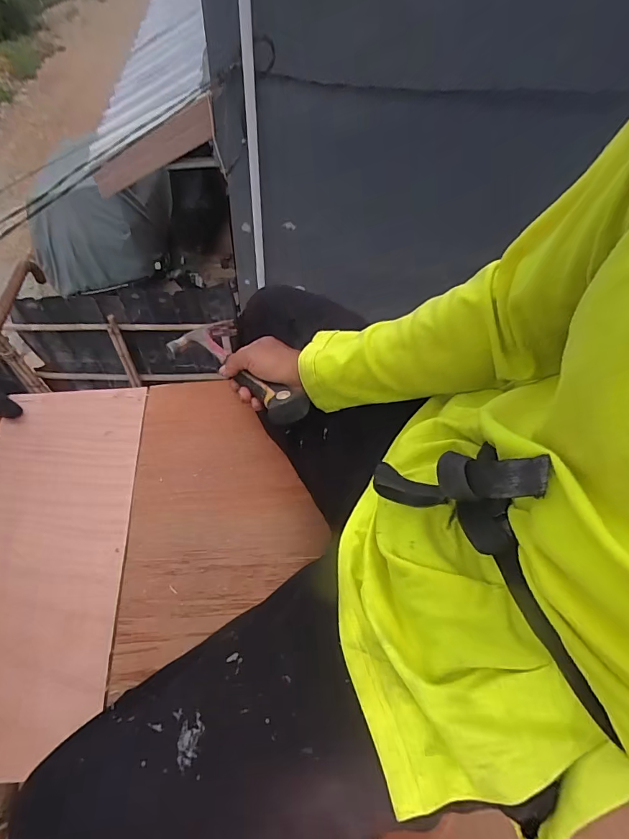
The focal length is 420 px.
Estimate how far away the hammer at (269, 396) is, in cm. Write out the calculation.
Opposite edges: (188, 332), (307, 415)
Real size parallel to the image plane ≈ 19.0 cm
Size in the image = √((307 - 188)² + (415 - 332)²) = 145 px
Distance from the camera = focal length · real size / size in the image = 420 · 19.0 / 145 = 55.0 cm
